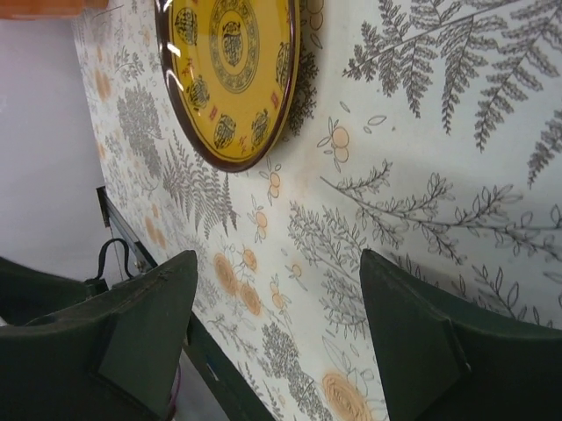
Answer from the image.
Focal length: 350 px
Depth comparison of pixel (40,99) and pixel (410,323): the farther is pixel (40,99).
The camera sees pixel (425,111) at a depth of 0.124m.
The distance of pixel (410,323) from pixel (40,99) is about 0.688m.
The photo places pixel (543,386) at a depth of 0.050m.
